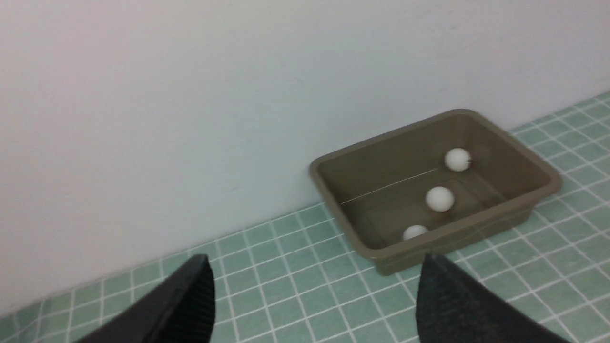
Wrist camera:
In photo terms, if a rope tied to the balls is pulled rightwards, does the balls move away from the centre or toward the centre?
away from the centre
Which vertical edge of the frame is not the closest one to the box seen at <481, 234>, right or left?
left
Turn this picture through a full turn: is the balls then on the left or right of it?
right
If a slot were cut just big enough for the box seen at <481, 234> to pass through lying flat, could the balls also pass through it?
yes
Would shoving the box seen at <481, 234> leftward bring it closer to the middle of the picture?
yes
